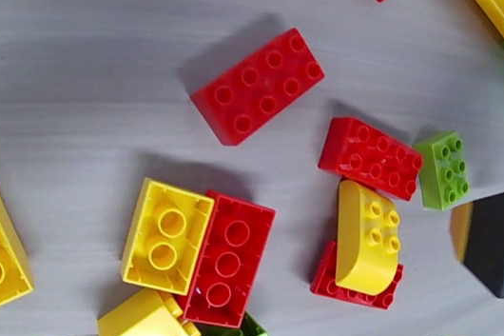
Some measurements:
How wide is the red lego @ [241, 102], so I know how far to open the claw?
Around 3.1 cm
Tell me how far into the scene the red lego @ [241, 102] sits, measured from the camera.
Around 19.0 cm
